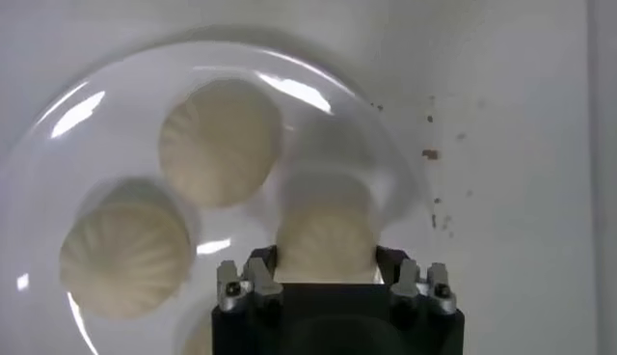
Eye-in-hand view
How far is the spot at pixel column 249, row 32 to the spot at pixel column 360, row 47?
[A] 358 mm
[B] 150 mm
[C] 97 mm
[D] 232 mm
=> C
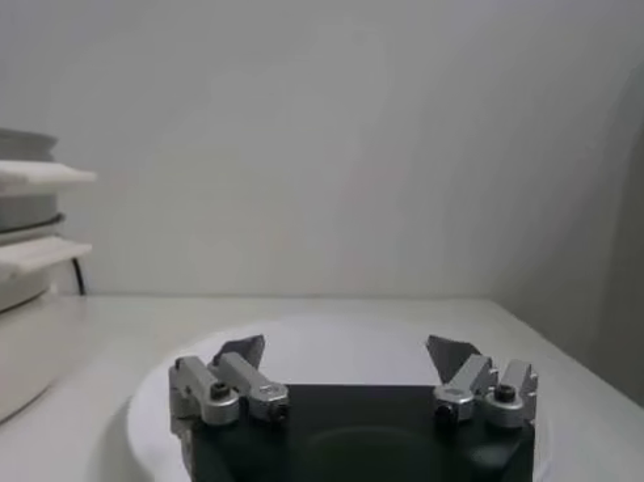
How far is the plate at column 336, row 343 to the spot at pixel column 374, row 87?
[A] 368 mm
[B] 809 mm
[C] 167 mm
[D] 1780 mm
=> A
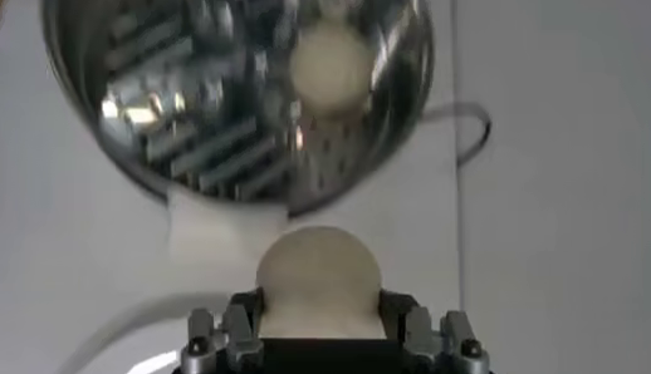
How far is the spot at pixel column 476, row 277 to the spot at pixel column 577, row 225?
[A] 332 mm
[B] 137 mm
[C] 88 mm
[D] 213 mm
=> D
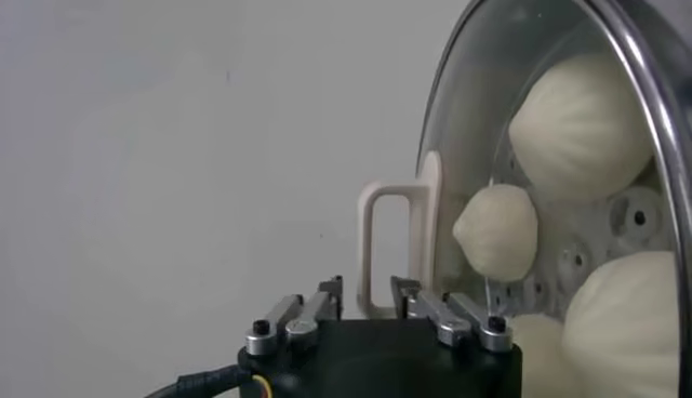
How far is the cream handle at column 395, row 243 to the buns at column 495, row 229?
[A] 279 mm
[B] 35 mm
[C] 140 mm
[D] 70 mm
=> A
